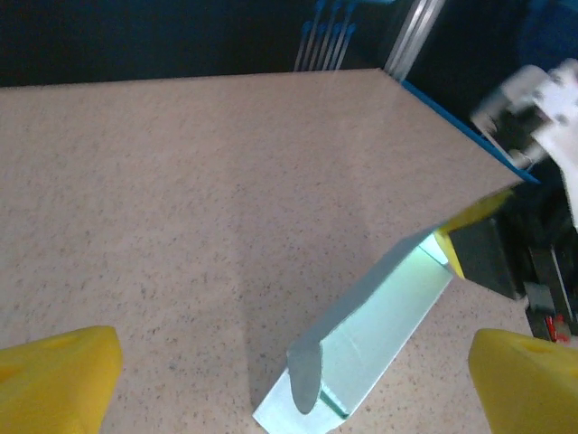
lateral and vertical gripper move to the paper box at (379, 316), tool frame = Right: 5.4 cm, then down: 8.3 cm.
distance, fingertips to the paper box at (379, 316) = 14.1 cm.
